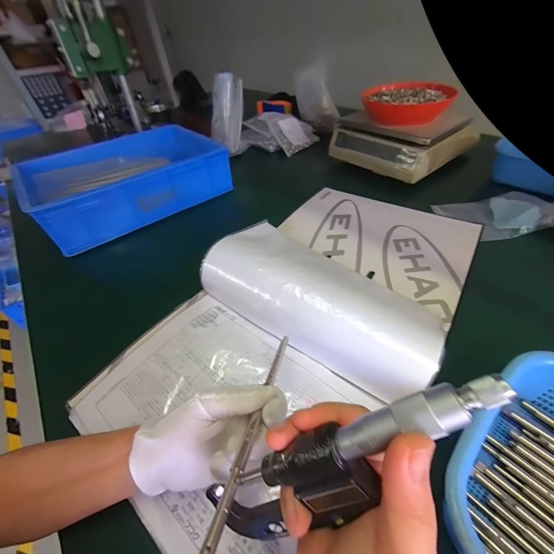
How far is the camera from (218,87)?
0.695 m

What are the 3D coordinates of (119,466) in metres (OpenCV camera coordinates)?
(-0.127, 0.152, 0.207)

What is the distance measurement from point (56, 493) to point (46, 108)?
2.465 metres

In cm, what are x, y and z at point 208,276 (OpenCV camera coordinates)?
(-10.1, 0.0, 38.1)

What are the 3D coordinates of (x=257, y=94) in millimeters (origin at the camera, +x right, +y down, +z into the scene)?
(-86, -812, 1145)

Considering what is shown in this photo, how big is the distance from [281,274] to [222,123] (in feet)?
2.081

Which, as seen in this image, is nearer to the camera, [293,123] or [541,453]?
[541,453]

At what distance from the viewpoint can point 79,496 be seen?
21.2 cm

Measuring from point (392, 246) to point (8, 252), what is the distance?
1.711m

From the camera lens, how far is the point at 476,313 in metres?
0.480

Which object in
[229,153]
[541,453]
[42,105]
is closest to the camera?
[541,453]

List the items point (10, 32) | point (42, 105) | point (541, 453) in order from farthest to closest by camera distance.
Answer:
point (42, 105), point (10, 32), point (541, 453)

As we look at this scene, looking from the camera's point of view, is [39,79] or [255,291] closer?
[255,291]

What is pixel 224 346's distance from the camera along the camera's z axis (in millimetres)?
335

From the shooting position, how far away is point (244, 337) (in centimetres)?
34.6

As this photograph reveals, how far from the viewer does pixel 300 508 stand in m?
0.140

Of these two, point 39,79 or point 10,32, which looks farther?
point 39,79

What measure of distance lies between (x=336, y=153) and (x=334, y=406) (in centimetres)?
67.5

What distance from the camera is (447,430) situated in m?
0.108

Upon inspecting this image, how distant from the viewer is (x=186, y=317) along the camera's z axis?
0.367 m

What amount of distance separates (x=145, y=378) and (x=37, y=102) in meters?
2.300

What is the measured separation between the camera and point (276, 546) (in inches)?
8.17

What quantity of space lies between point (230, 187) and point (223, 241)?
321 mm
